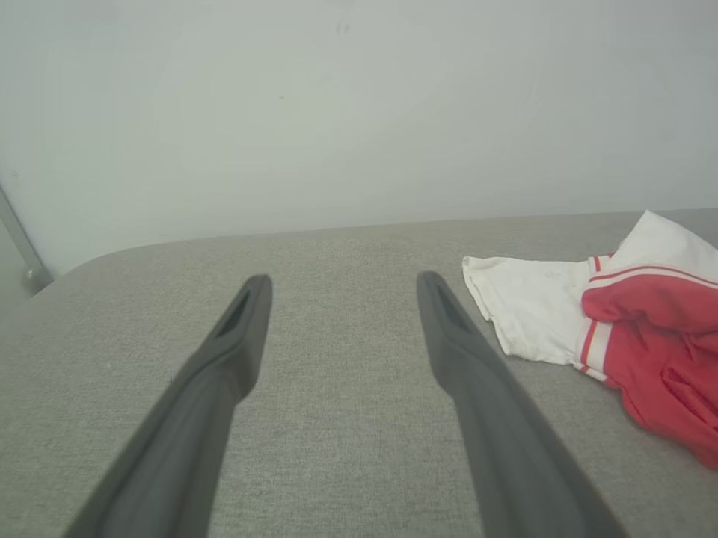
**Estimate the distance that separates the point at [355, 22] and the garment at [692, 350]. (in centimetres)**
Just about 56.5 centimetres.

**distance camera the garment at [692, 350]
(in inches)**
8.6 inches or so.

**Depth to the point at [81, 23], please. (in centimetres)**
Approximately 52.2 centimetres.

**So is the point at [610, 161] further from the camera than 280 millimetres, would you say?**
Yep

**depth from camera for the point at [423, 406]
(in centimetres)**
Around 23.5 centimetres.

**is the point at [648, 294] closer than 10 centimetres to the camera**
Nope

